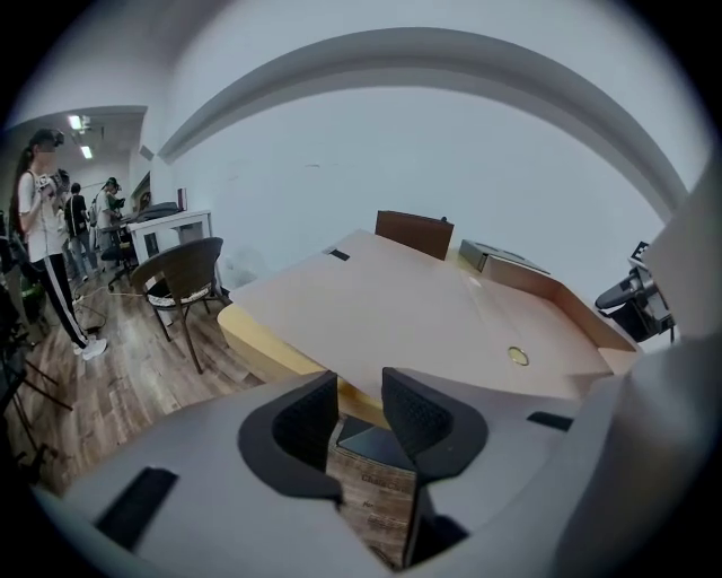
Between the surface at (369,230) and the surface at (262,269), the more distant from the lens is the surface at (262,269).
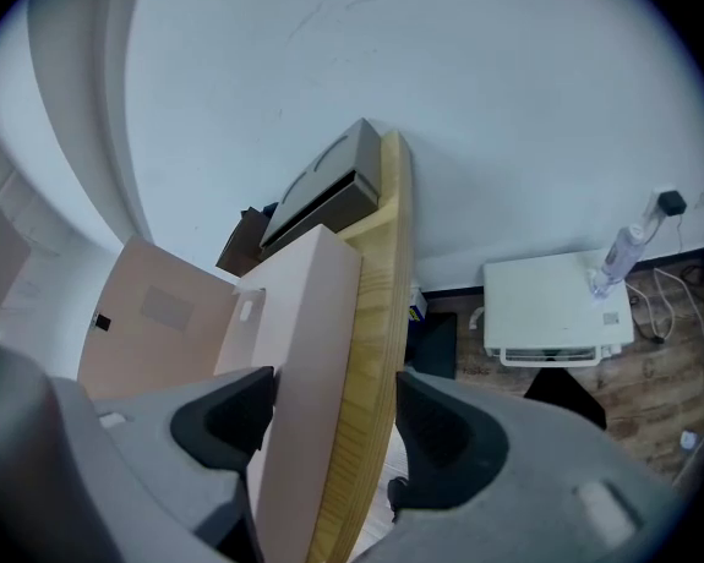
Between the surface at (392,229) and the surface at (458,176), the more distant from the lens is the surface at (458,176).
